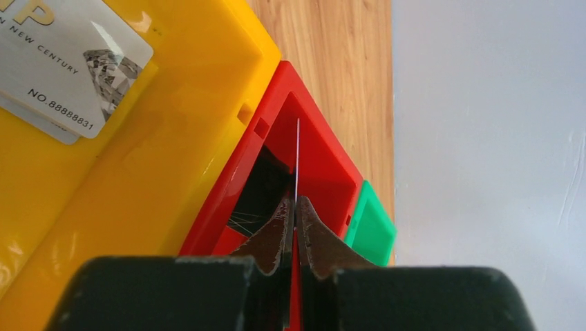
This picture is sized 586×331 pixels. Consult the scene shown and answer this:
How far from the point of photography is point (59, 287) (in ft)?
0.358

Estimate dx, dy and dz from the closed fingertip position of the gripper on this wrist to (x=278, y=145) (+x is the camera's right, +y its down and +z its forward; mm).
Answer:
(-11, -32, 43)

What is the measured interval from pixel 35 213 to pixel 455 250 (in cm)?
57.7

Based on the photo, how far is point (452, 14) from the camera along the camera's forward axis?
0.387 metres

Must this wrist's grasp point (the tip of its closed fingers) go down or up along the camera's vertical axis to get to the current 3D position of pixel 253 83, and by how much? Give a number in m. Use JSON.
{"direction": "up", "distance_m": 0.051}

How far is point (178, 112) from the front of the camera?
0.429 ft

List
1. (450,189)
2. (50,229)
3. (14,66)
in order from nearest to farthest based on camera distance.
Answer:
(14,66) < (50,229) < (450,189)

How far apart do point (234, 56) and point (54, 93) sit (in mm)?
73

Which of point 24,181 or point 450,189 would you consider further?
point 450,189

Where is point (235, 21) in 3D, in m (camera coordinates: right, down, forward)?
(-0.024, -0.055, 0.111)

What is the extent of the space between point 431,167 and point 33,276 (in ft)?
1.632

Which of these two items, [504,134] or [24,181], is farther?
[504,134]

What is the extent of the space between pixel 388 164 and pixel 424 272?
486mm

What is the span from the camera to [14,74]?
109 millimetres

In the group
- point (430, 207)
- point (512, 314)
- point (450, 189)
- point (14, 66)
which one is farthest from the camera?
point (430, 207)

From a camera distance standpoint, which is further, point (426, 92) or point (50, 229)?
point (426, 92)

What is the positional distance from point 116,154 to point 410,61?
1.386 ft

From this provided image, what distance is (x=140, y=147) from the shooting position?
132 mm

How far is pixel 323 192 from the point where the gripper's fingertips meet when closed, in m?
0.072

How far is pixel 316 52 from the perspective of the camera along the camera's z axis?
29.0 centimetres

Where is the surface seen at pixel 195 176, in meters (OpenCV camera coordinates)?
(-0.036, 0.003, 0.104)

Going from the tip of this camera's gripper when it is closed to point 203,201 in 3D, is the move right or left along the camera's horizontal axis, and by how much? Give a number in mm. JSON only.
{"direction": "left", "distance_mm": 33}

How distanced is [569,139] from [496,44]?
152mm

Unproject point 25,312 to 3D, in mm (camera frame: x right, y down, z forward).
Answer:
(-102, 54, 111)

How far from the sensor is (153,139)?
0.424 ft

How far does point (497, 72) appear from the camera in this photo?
385 mm

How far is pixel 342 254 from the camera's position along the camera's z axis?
8.0 centimetres
